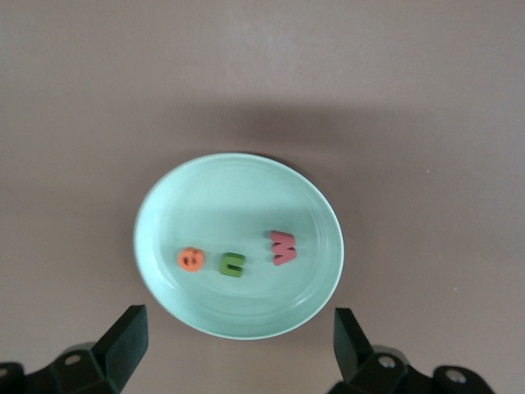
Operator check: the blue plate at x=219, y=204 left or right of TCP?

Left.

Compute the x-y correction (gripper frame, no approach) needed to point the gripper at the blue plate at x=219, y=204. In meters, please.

0.032 meters to the left; 0.036 meters up.

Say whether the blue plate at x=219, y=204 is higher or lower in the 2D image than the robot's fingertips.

Higher.

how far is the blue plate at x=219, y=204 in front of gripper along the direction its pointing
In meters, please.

0.151 meters.

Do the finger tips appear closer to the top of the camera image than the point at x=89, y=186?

No.

